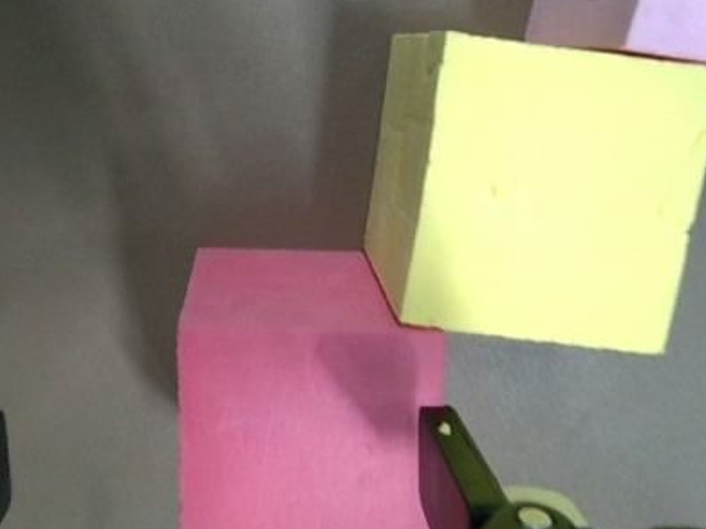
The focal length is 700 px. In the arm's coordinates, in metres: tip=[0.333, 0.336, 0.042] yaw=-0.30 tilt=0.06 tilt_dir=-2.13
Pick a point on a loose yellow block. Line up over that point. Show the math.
Loose yellow block: pixel (546, 188)
Spot straight below the gripper: (214, 418)
Offset right in the image ~ 0.070 m
Offset up in the image ~ 0.056 m
Image right, in the arm's axes = (cos(yaw), sin(yaw)) = (cos(-0.30), sin(-0.30)) = (0.955, -0.296)
Image up, in the arm's axes = (-sin(yaw), cos(yaw)) = (0.296, 0.955)
Move = offset right * image right + offset up * image up = 0.070 * (0.955, -0.296) + 0.056 * (0.296, 0.955) = (0.083, 0.033) m
New position = tip + move = (0.333, 0.336) + (0.083, 0.033) = (0.416, 0.369) m
Distance to move = sqrt(0.083**2 + 0.033**2) = 0.089 m
Lined up to begin with (within 0.02 m)? 0.089 >= 0.02, so no
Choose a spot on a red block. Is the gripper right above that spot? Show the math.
Red block: pixel (302, 414)
Spot straight below the gripper: (214, 418)
Offset right in the image ~ 0.020 m
Offset up in the image ~ 0.006 m
Image right, in the arm's axes = (cos(yaw), sin(yaw)) = (cos(-0.30), sin(-0.30)) = (0.955, -0.296)
Image up, in the arm's axes = (-sin(yaw), cos(yaw)) = (0.296, 0.955)
Move = offset right * image right + offset up * image up = 0.020 * (0.955, -0.296) + 0.006 * (0.296, 0.955) = (0.021, 0.000) m
New position = tip + move = (0.333, 0.336) + (0.021, 0.000) = (0.354, 0.336) m
Distance to move = sqrt(0.021**2 + 0.000**2) = 0.021 m
Lined up (within 0.02 m)? 0.021 >= 0.02, so no
